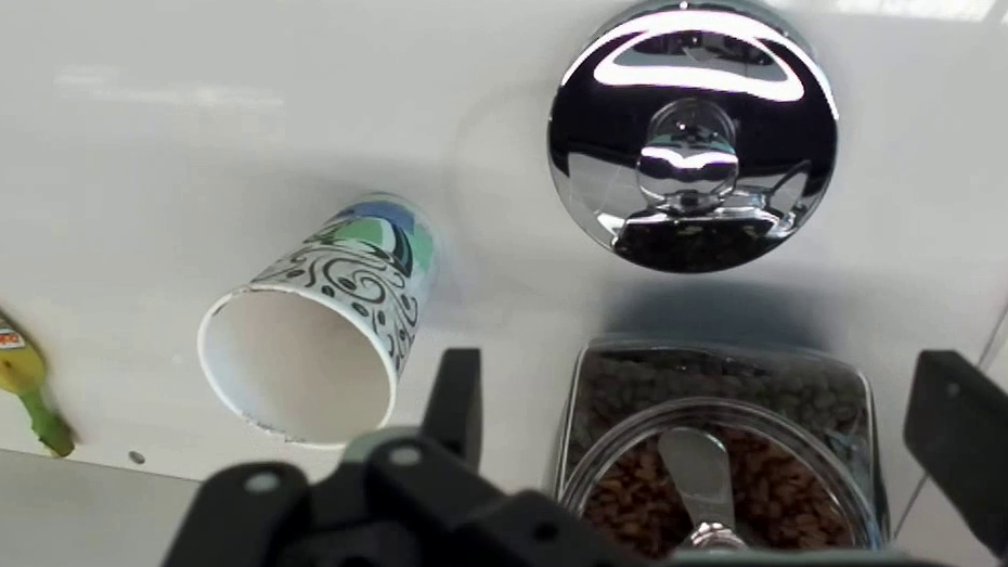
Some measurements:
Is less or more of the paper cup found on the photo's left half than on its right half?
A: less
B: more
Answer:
B: more
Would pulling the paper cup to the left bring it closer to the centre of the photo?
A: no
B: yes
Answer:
A: no
